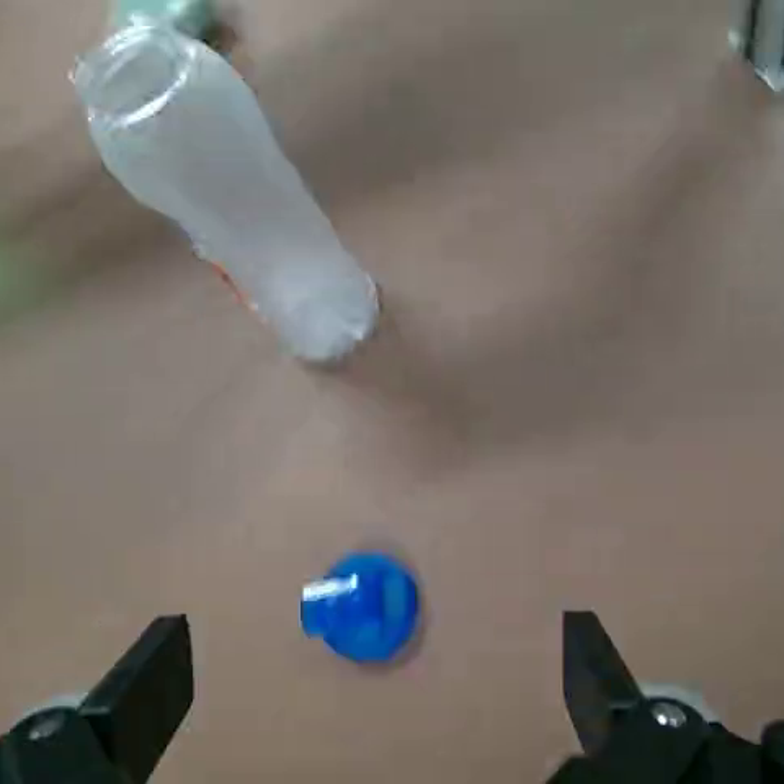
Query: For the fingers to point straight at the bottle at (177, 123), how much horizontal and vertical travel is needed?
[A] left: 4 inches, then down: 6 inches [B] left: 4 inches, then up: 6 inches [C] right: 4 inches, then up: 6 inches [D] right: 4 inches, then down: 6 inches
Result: B
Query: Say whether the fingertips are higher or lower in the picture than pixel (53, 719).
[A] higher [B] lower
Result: A
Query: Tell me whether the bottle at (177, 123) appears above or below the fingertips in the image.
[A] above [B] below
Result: A
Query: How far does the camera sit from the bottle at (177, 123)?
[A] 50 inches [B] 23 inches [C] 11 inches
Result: C
